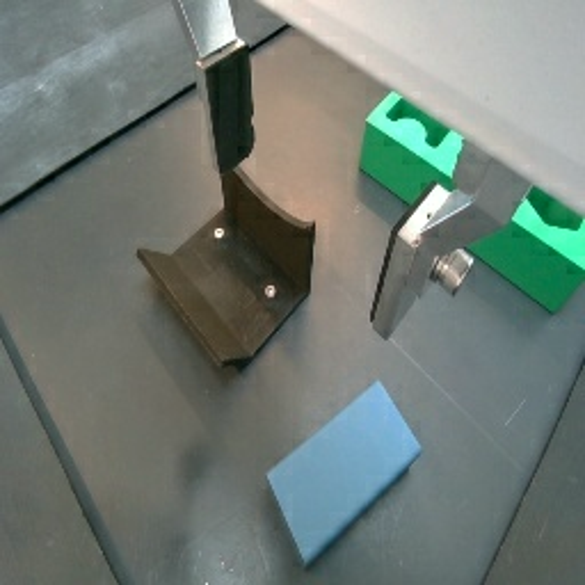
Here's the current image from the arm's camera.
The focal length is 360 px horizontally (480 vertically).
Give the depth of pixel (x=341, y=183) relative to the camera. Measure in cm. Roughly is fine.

Around 41 centimetres.

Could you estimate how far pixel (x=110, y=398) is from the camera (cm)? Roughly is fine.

I'd estimate 30 centimetres.

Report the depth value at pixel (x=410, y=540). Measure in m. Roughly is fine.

It's 0.25 metres away.

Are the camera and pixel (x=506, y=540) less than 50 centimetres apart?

yes

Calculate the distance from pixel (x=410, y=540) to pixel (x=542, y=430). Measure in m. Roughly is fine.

0.13 metres

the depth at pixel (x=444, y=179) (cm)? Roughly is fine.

That's 35 centimetres.

